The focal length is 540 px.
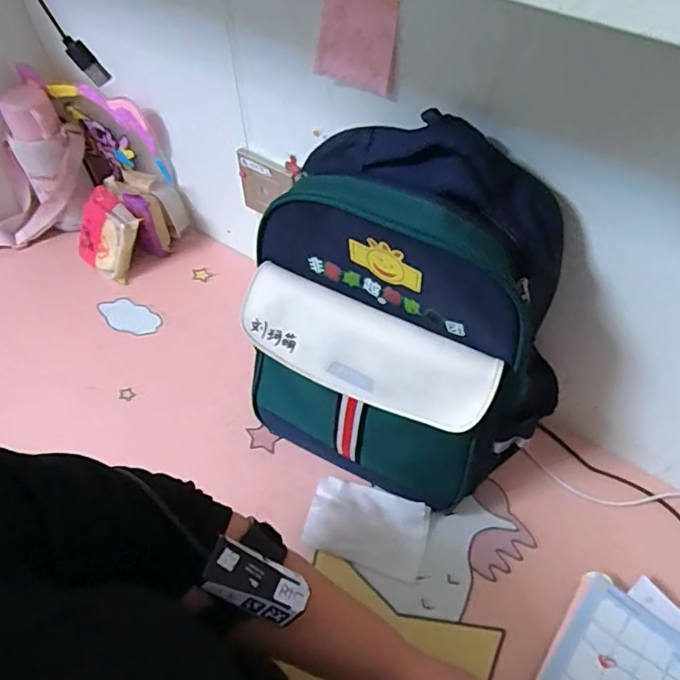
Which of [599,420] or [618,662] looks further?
[599,420]

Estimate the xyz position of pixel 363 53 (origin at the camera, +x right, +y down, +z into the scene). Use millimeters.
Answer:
(20, -244, 462)

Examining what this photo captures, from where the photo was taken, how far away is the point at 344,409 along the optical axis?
532 millimetres

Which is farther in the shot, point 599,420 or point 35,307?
point 35,307

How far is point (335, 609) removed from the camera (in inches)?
16.49

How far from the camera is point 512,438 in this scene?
525 millimetres

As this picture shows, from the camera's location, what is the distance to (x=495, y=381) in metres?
0.44

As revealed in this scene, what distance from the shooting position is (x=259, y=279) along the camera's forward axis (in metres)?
0.52

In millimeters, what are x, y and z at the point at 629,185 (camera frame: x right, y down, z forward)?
(250, -133, 467)

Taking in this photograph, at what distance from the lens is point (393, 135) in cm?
44.7

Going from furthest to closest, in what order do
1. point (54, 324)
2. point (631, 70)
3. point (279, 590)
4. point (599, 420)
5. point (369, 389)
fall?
point (54, 324)
point (599, 420)
point (369, 389)
point (631, 70)
point (279, 590)

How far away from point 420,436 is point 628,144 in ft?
1.01

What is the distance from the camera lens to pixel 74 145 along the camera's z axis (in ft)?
2.62

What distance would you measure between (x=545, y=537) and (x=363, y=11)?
1.771ft

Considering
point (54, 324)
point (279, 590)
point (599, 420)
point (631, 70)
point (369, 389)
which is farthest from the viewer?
point (54, 324)

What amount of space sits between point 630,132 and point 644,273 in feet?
0.44

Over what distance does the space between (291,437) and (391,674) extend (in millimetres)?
283

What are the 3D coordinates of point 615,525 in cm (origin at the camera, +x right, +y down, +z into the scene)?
(29.8, 20.2, 58.8)

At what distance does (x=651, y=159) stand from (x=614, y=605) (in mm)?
410

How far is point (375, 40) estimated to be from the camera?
0.45 m

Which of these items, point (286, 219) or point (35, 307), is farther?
point (35, 307)

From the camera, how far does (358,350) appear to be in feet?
1.60

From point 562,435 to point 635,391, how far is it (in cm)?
10.1
